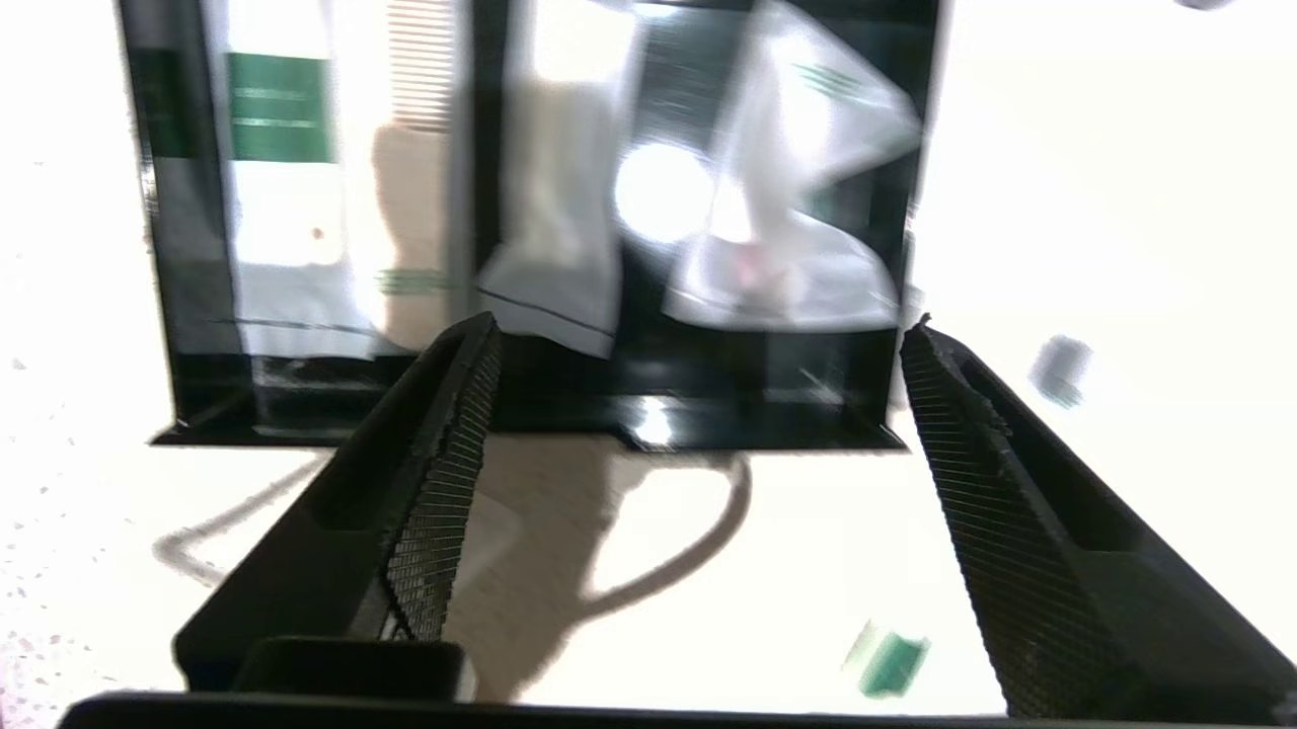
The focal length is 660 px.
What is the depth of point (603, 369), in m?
0.212
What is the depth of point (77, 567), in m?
0.230
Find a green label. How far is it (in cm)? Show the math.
Location: (277, 84)
Opposite edges: (277, 57), (282, 161)
Span in the image = sqrt((282 - 277)**2 + (161 - 57)**2) = 104 px
Actual span ~ 2.7 cm
Depth = focal length * actual span / span in the image = 660 * 2.7 / 104 = 17.1 cm
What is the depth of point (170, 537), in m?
0.229
